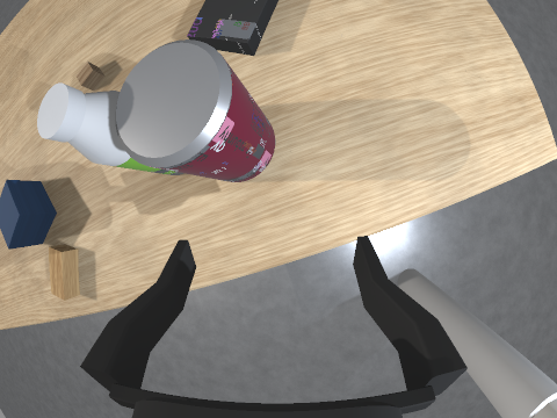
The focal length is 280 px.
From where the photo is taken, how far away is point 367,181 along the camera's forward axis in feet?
0.717

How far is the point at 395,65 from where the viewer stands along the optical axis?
0.210 metres

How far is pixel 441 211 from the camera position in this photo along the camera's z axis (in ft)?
2.842

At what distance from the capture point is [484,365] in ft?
1.023

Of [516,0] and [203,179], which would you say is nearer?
[203,179]

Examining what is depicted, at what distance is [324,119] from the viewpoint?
0.222 meters

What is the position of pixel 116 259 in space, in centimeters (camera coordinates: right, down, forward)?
(-17.3, 5.4, 26.0)

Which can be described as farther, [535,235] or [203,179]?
[535,235]

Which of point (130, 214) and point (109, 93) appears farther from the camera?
point (130, 214)

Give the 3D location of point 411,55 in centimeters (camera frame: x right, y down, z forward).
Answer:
(12.0, -14.0, 20.7)

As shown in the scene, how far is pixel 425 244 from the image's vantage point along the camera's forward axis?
0.879 m

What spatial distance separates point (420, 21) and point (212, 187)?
257 mm

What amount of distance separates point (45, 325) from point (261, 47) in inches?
77.12

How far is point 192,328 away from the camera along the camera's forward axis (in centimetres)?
102.8

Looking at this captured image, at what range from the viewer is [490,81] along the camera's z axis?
0.194m

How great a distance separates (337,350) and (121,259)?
0.914m

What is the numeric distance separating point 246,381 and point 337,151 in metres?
1.104
